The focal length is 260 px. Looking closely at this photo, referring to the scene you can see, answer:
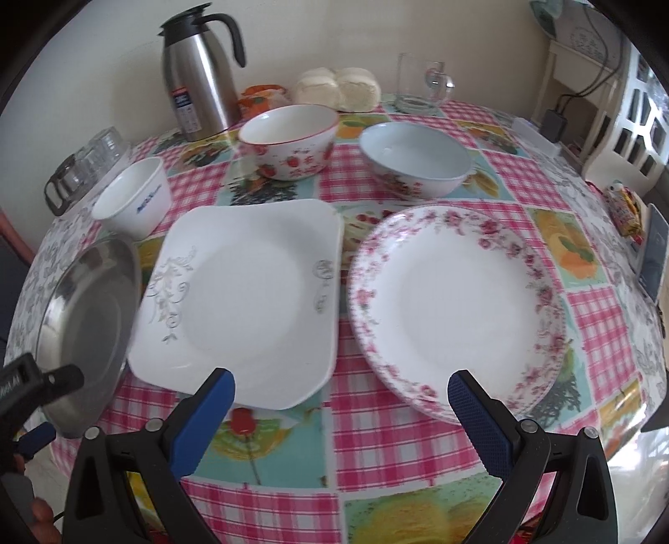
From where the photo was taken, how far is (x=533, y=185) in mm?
272

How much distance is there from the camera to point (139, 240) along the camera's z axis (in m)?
0.25

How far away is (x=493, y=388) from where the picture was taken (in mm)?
153

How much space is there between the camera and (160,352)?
16.1 cm

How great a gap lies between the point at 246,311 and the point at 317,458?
0.391 feet

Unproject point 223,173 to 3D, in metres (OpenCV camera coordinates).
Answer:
(-0.155, -0.163, 0.292)

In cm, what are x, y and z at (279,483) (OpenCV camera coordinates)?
(-3.9, 12.3, 13.3)

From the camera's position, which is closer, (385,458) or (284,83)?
(385,458)

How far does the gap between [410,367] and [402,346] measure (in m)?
0.02

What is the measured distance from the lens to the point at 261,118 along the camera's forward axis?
255mm

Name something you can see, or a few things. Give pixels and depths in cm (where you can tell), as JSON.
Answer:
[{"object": "pale blue floral bowl", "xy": [414, 159], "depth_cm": 24.5}, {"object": "round floral plate", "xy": [456, 306], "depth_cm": 18.9}, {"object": "glass mug", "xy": [418, 86]}, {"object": "table", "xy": [376, 440], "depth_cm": 14.8}, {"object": "strawberry bowl", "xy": [289, 140]}, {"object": "square white plate", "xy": [247, 301], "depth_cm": 19.4}]

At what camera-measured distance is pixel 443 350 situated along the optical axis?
173 mm

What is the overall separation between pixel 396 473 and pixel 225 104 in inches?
22.25

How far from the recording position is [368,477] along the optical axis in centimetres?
13.5

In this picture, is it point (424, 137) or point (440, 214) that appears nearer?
point (440, 214)

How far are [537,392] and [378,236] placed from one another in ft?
0.55

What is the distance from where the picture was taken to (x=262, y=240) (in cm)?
21.9

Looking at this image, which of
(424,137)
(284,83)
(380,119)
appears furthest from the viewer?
(284,83)
